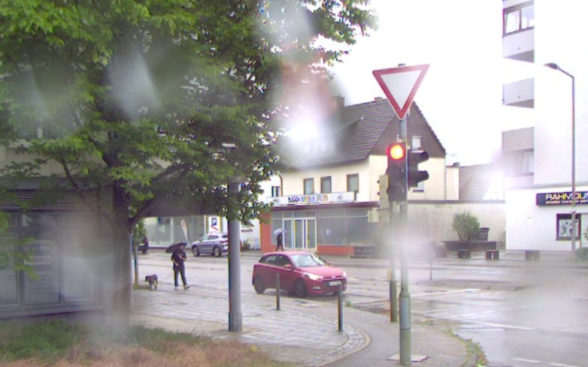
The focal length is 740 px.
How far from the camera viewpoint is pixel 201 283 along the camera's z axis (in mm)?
27682

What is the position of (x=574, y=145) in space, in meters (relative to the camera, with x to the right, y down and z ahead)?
(15.22, -1.88, 43.61)

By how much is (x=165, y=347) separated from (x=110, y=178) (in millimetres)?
2204

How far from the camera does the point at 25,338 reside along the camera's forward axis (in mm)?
8661

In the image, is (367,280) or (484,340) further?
(367,280)

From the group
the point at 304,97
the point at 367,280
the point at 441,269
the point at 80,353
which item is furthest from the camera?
the point at 441,269

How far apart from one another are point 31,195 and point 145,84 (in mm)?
3094

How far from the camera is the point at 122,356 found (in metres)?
8.09

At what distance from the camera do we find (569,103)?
4389 cm

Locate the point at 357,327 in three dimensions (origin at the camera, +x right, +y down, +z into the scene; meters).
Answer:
(1.21, 2.72, 14.51)

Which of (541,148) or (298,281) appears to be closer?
(298,281)

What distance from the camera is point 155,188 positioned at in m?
9.72

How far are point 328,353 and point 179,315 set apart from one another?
6.29m

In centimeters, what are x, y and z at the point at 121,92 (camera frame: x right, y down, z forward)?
(-188, -95, 803)

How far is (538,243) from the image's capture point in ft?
138

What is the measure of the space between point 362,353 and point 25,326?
5056 mm

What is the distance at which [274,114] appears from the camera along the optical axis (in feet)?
34.0

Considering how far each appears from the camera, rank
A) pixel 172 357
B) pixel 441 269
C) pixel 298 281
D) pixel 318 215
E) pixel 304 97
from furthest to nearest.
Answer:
pixel 318 215 → pixel 441 269 → pixel 298 281 → pixel 304 97 → pixel 172 357

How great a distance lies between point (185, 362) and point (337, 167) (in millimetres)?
45846

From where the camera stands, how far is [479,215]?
54.7m

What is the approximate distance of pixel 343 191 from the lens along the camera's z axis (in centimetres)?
4972

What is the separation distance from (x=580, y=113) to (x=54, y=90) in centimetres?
4029
